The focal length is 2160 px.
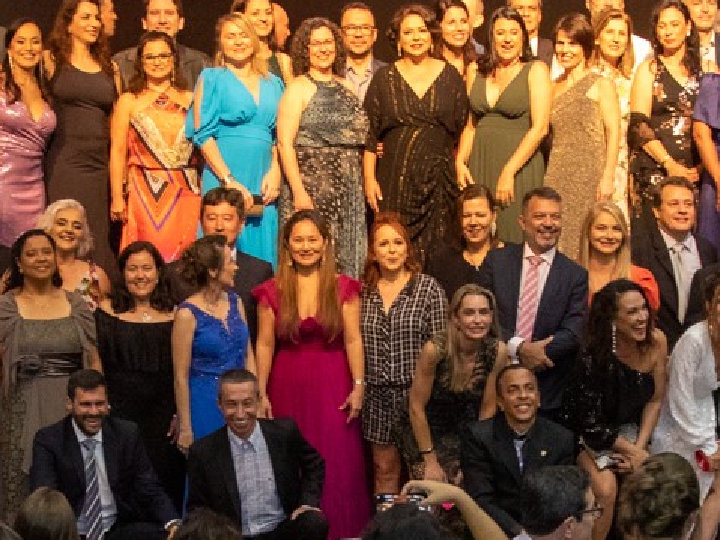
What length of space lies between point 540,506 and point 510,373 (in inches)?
69.7

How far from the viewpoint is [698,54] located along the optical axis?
8.90 meters

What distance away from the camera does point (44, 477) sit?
6.81 meters

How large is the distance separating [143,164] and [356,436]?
146cm

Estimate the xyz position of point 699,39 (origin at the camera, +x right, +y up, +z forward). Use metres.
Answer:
(1.40, 0.94, 8.91)

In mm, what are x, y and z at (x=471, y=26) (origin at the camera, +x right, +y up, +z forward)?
(444, 970, 8653)

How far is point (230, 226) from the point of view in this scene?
7716mm

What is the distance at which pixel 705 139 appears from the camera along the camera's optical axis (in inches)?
336

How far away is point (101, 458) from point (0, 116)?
6.48 feet

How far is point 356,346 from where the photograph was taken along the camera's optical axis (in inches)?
303

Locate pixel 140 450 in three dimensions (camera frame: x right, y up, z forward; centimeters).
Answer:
(-70, -57, 685)

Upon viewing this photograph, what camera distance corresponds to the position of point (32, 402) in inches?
286

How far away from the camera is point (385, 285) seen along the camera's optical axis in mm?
7617

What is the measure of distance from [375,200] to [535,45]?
94 centimetres

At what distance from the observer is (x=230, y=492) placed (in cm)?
688

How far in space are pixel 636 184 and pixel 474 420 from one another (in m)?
1.68

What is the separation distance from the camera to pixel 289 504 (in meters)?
7.00

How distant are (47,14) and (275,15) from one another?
286 cm
